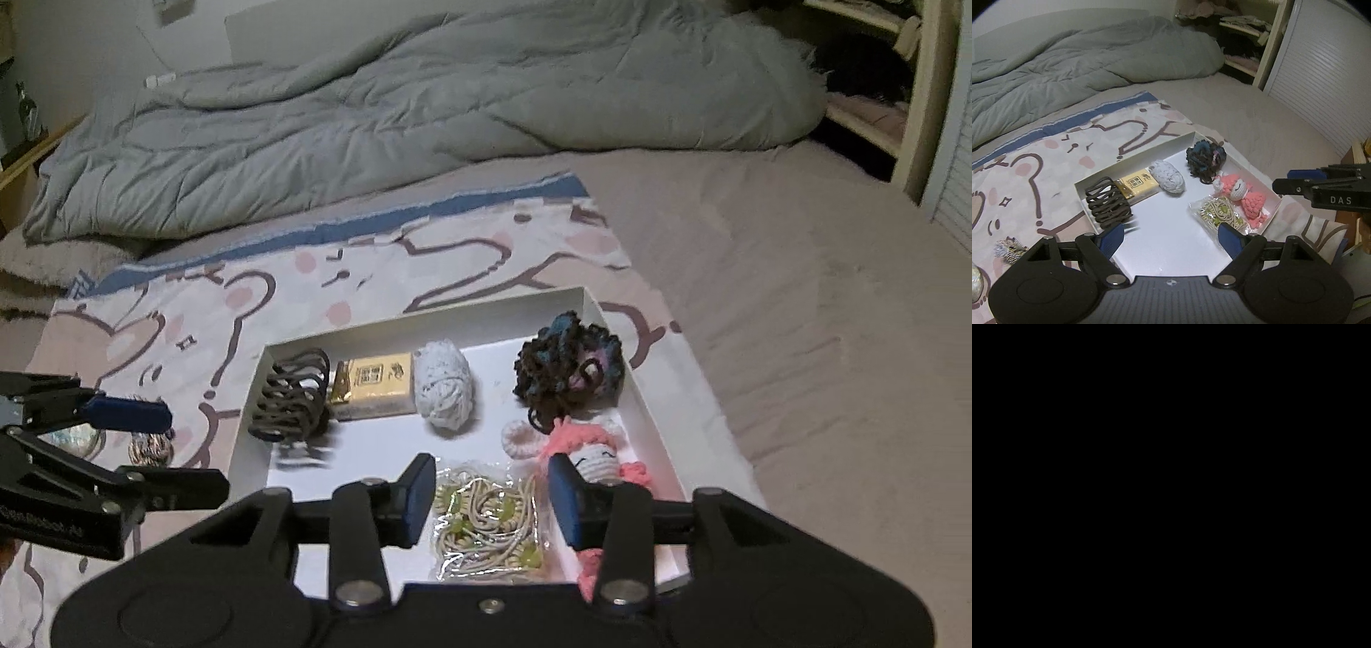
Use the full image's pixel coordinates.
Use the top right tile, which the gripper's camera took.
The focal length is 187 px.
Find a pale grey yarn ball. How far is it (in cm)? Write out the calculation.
Pixel: (1169, 180)
Edges: (1153, 162), (1183, 192)
Size in the image = √((1183 − 1153)² + (192 − 162)²) = 42 px
Physical size ≈ 8.5 cm
Distance = focal length × physical size ÷ size in the image = 187 × 8.5 ÷ 42 = 37.8 cm
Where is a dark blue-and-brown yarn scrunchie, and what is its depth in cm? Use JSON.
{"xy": [1206, 160], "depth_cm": 38.8}
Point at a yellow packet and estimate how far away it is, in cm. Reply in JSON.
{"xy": [1139, 186], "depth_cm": 34.6}
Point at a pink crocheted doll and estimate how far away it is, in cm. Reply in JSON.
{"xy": [1244, 194], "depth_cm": 35.6}
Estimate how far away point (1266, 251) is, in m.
0.085
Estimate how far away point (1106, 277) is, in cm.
6.1
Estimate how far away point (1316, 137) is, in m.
0.752
